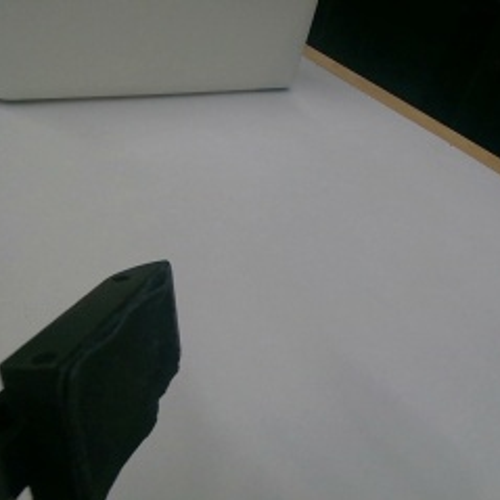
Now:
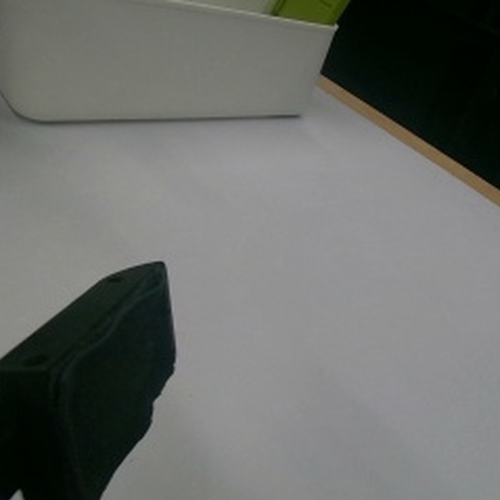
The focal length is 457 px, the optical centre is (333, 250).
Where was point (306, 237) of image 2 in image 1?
[293, 213]
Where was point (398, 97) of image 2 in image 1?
[399, 72]
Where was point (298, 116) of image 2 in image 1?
[286, 89]
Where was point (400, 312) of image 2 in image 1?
[394, 289]
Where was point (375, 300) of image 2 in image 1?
[367, 276]
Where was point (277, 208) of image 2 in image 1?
[262, 183]
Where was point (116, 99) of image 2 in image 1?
[87, 75]
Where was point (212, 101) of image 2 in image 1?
[192, 74]
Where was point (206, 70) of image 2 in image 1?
[182, 40]
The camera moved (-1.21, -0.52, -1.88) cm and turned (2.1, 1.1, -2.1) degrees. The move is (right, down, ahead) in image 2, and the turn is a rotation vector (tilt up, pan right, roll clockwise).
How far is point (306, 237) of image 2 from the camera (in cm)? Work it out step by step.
Match in image 1: (293, 213)
Lens distortion: small
Without the rotation = (293, 213) rotated by (-2.1, -1.1, 2.1) degrees = (285, 228)
Shift in x = 285 - 306 = -21 px
Pixels from centre = 285 - 333 = -48 px
Depth = (focal length * move right - pixels from centre * move ahead) / shift = (457 * (-1.21) - (-48) * (-1.88)) / (-21) = (-552.97 - 90.24) / (-21) = -643.21 / (-21) = 30.6 cm
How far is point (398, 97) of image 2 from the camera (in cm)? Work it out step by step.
Match in image 1: (399, 72)
Lens distortion: small
Without the rotation = (399, 72) rotated by (-2.1, -1.1, 2.1) degrees = (395, 94)
Shift in x = 395 - 398 = -3 px, too small to triangulate
Depth by eye ~ 159.5 cm
